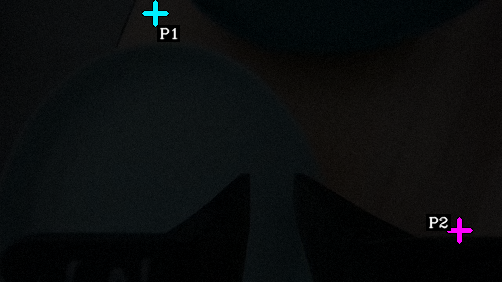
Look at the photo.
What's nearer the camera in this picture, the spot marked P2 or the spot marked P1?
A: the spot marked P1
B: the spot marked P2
B: the spot marked P2

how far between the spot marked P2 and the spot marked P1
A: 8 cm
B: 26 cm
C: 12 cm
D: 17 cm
B: 26 cm

